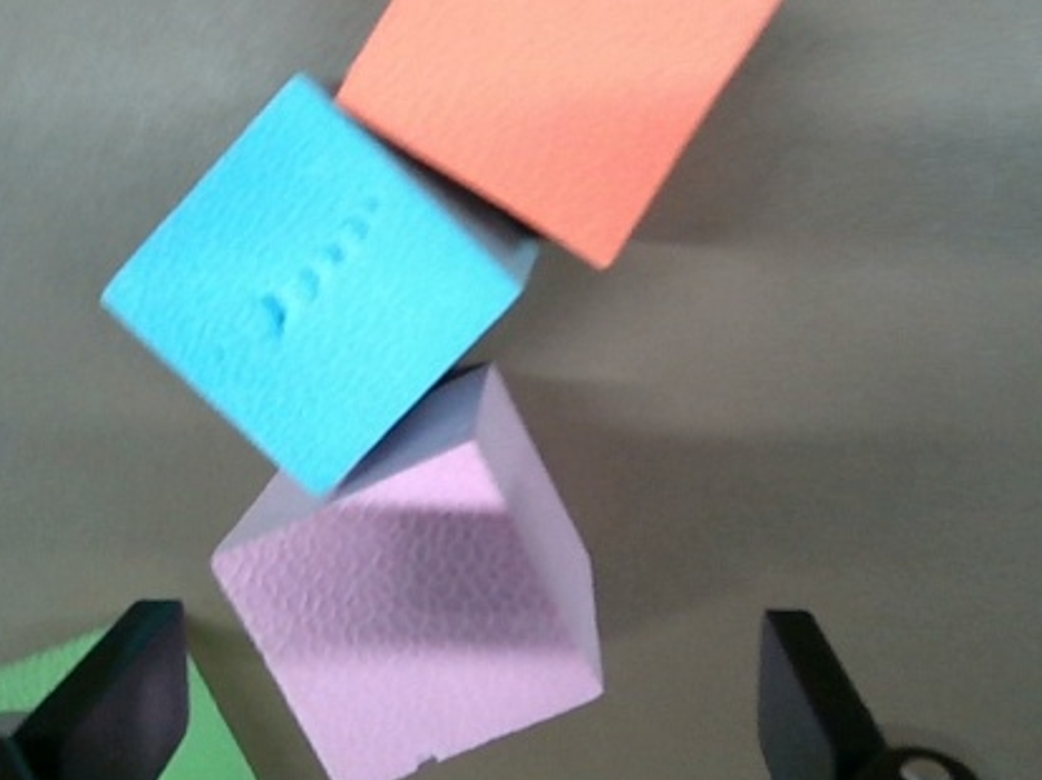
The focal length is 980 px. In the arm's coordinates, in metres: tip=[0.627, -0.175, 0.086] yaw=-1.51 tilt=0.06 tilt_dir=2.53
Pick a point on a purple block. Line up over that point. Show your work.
Purple block: pixel (414, 607)
Going straight down, the gripper lands at: (489, 584)
Offset right in the image ≈ -0.015 m
Offset up in the image ≈ -0.005 m
Image right, in the arm's axes = (cos(yaw), sin(yaw)) = (cos(-1.51), sin(-1.51)) = (0.061, -0.998)
Image up, in the arm's axes = (-sin(yaw), cos(yaw)) = (0.998, 0.061)
Move = offset right × image right + offset up × image up = -0.015 × (0.061, -0.998) + (-0.005) × (0.998, 0.061) = (-0.006, 0.015) m
Goal = tip + move = (0.627, -0.175) + (-0.006, 0.015) = (0.621, -0.160) m
Length of the move = √((-0.006)² + 0.015²) = 0.016 m
Lined up already (within 0.02 m)? 0.016 < 0.02, so yes
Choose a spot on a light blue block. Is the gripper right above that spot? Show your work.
Light blue block: pixel (318, 280)
Going straight down, the gripper lands at: (489, 584)
Offset right in the image ≈ -0.031 m
Offset up in the image ≈ 0.061 m
Image right, in the arm's axes = (cos(yaw), sin(yaw)) = (cos(-1.51), sin(-1.51)) = (0.061, -0.998)
Image up, in the arm's axes = (-sin(yaw), cos(yaw)) = (0.998, 0.061)
Move = offset right × image right + offset up × image up = -0.031 × (0.061, -0.998) + 0.061 × (0.998, 0.061) = (0.059, 0.035) m
Goal = tip + move = (0.627, -0.175) + (0.059, 0.035) = (0.686, -0.140) m
Length of the move = √(0.059² + 0.035²) = 0.069 m
Lined up (within 0.02 m)? 0.069 ≥ 0.02, so no
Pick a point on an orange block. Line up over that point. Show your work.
Orange block: pixel (560, 39)
Going straight down, the gripper lands at: (489, 584)
Offset right in the image ≈ 0.015 m
Offset up in the image ≈ 0.105 m
Image right, in the arm's axes = (cos(yaw), sin(yaw)) = (cos(-1.51), sin(-1.51)) = (0.061, -0.998)
Image up, in the arm's axes = (-sin(yaw), cos(yaw)) = (0.998, 0.061)
Move = offset right × image right + offset up × image up = 0.015 × (0.061, -0.998) + 0.105 × (0.998, 0.061) = (0.106, -0.009) m
Goal = tip + move = (0.627, -0.175) + (0.106, -0.009) = (0.733, -0.184) m
Length of the move = √(0.106² + (-0.009)²) = 0.106 m
Lined up already (within 0.02 m)? 0.106 ≥ 0.02, so no
